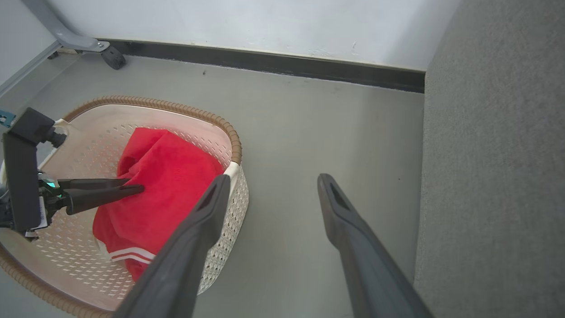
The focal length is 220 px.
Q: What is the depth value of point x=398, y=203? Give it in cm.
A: 33.2 cm
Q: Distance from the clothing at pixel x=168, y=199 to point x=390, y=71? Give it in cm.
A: 44.4 cm
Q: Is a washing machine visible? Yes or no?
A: No
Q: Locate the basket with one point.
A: x=173, y=108
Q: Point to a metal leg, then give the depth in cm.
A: x=77, y=41, 62.7 cm
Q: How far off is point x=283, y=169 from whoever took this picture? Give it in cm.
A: 39.4 cm
